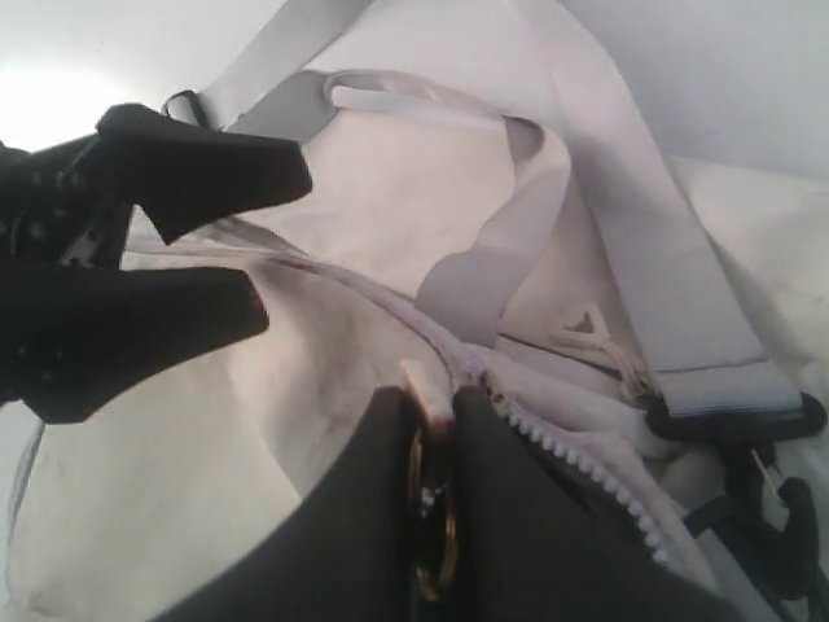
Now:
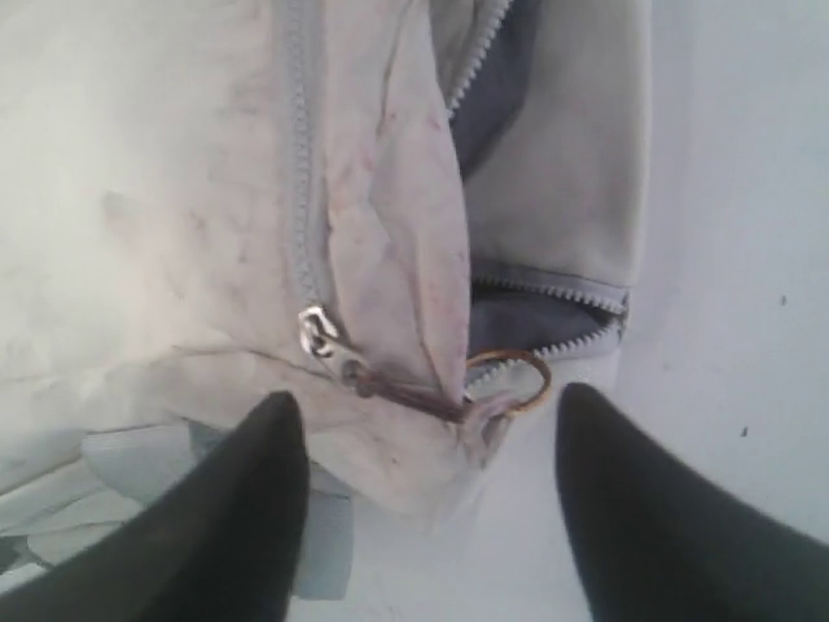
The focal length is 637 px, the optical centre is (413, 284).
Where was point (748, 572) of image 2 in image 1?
on the gripper
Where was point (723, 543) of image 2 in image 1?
on the gripper
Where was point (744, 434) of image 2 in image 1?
out of view
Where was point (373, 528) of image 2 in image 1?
out of view
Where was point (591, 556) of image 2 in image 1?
on the gripper
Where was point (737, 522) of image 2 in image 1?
on the gripper
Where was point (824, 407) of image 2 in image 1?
out of view
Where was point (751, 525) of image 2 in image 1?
on the gripper
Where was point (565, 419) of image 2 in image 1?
on the gripper
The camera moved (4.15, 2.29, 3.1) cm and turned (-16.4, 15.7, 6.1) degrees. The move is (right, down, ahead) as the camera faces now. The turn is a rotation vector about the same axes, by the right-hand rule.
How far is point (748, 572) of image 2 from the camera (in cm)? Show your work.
Match in image 1: it moves with the camera, so can't triangulate
Depth by eye ≈ 6.2 cm
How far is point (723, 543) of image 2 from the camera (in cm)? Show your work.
Match in image 1: it moves with the camera, so can't triangulate
Depth by eye ≈ 6.8 cm
